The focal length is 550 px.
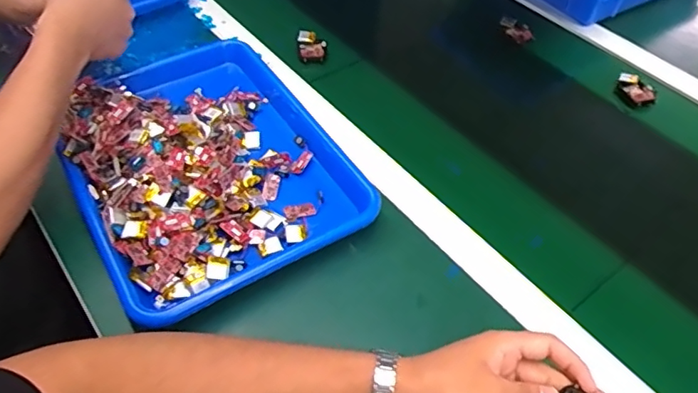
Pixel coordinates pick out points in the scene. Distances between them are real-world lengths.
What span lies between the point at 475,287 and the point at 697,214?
0.62 m

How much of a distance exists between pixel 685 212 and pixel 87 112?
2.997ft

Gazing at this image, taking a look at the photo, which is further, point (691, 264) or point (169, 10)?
point (691, 264)

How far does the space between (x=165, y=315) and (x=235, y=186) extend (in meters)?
0.14

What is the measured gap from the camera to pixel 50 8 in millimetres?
508

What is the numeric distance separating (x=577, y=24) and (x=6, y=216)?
75.7 cm

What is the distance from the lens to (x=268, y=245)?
514mm

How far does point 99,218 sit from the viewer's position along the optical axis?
0.51 metres

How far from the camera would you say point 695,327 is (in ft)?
1.84

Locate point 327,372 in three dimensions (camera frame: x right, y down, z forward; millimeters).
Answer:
(-16, 126, 390)

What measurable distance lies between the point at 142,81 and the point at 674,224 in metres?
0.86

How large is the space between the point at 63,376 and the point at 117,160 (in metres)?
0.25

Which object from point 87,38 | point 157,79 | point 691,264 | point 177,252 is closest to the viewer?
point 177,252

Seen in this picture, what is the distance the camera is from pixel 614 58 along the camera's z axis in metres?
0.80

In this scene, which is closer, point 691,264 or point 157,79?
point 157,79

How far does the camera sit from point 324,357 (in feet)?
1.30

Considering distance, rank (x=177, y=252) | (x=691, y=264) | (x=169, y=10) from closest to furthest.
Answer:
(x=177, y=252) < (x=169, y=10) < (x=691, y=264)

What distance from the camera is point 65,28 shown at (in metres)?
0.50

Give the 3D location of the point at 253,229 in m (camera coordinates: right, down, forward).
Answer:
(-0.090, 0.031, 0.518)

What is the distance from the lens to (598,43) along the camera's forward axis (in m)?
0.80

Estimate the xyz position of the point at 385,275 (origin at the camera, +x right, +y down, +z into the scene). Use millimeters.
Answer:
(34, 73, 509)

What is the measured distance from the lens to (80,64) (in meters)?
0.53

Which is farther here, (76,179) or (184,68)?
(184,68)
